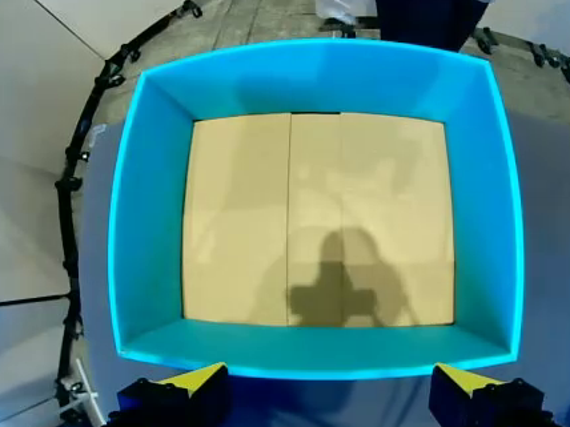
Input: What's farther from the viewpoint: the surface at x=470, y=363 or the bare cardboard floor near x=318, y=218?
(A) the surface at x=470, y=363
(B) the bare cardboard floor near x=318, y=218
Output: (B)
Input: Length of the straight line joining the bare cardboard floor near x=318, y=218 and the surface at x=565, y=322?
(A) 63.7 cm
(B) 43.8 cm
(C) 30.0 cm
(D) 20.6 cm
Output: (B)
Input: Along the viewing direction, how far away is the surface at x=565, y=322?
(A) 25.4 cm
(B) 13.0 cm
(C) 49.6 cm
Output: (A)
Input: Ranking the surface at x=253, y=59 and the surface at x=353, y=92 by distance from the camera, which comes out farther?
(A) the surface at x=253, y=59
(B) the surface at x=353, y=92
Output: (B)
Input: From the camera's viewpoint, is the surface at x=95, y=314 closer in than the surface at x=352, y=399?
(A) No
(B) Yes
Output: (A)
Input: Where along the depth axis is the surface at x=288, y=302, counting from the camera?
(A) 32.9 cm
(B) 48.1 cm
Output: (A)
